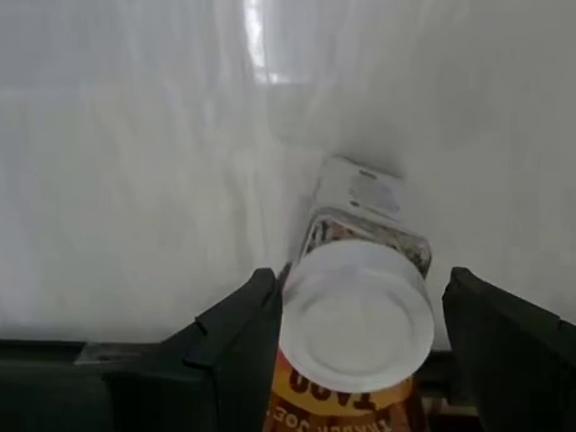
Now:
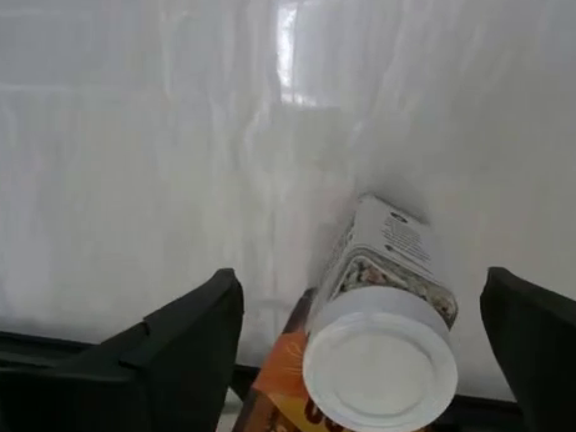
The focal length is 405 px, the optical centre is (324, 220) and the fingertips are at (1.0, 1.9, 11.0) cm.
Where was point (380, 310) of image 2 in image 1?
[349, 267]
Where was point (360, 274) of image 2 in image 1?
[325, 232]
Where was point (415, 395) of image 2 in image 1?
[394, 348]
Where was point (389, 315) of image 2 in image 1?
[359, 270]
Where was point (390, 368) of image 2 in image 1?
[366, 324]
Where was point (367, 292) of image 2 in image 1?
[333, 249]
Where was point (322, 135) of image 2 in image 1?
[293, 109]
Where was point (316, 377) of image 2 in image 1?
[292, 341]
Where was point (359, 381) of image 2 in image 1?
[336, 340]
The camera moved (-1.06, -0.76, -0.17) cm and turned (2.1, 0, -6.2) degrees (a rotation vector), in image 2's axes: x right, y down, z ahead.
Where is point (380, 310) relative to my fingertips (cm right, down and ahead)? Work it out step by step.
In image 1: (349, 267)
Lens distortion: small
With the camera's turn undone = (349, 267) rotated by (-2.1, 0, 6.2) degrees = (343, 285)
Disparity in x = 343 - 380 = -37 px
Pixels from centre = 343 - 324 = 19 px
Depth = (focal length · move right - pixels from centre · move ahead) / disparity = (405 · (-1.06) - 19 · (-0.17)) / (-37) = (-429.3 - (-3.23)) / (-37) = -426.07 / (-37) = 11.5 cm
Right of the camera = (x - centre x) · depth / focal length = (380 - 324) · 11.5 / 405 = 1.6 cm
Down from the camera = (y - centre y) · depth / focal length = (310 - 220) · 11.5 / 405 = 2.6 cm
From the fingertips = (right, down, depth) - fingertips = (1.6, 2.6, 11.5) - (1.0, 1.9, 11.0) = (0.6, 0.7, 0.5) cm
Between the fingers? yes
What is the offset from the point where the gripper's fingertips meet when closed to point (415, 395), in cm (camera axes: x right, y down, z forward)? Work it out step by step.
In image 1: (394, 348)
Lens distortion: small
With the camera's turn undone = (394, 348) rotated by (-2.1, 0, 6.2) degrees = (380, 371)
Disparity in x = 380 - 415 = -35 px
Pixels from centre = 380 - 324 = 56 px
Depth = (focal length · move right - pixels from centre · move ahead) / disparity = (405 · (-1.06) - 56 · (-0.17)) / (-35) = (-429.3 - (-9.52)) / (-35) = -419.78 / (-35) = 12.0 cm
Right of the camera = (x - centre x) · depth / focal length = (415 - 324) · 12.0 / 405 = 2.7 cm
Down from the camera = (y - centre y) · depth / focal length = (395 - 220) · 12.0 / 405 = 5.2 cm
From the fingertips = (right, down, depth) - fingertips = (2.7, 5.2, 12.0) - (1.0, 1.9, 11.0) = (1.7, 3.3, 1.0) cm
Between the fingers? no
